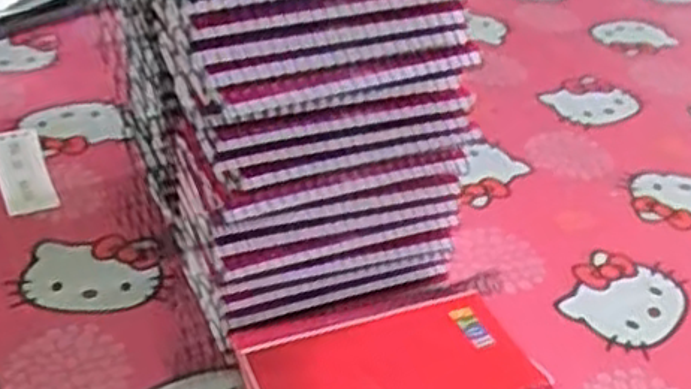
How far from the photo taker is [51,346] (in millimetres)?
514

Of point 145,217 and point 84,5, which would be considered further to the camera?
point 84,5

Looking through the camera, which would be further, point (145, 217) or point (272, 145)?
point (145, 217)

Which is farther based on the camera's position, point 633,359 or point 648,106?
point 648,106

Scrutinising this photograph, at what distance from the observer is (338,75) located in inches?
17.32

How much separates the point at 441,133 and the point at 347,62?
0.068m

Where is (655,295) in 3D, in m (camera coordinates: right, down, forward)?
(0.189, 0.061, 0.560)

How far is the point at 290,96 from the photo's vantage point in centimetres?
43.0

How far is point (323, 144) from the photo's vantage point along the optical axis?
454 mm

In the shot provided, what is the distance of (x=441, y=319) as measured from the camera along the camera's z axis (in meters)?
0.484

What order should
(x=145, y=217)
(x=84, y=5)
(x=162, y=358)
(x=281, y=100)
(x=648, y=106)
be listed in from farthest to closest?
(x=84, y=5)
(x=648, y=106)
(x=145, y=217)
(x=162, y=358)
(x=281, y=100)

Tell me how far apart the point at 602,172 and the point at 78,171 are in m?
0.367

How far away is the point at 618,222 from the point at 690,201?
0.064 meters

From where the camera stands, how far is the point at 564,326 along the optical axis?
0.535m

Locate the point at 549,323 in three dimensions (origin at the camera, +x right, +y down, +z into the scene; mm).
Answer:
(117, 74, 532)

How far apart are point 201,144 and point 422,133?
0.364 ft

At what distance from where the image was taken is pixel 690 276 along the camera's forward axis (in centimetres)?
57.8

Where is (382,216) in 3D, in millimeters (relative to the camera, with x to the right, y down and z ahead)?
(19, 11, 483)

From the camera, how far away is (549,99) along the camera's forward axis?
2.500ft

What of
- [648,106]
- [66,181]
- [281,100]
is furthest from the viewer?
[648,106]

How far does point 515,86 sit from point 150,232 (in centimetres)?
35.3

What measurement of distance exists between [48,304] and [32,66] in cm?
32.1

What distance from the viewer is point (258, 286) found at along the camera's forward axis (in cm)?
47.9
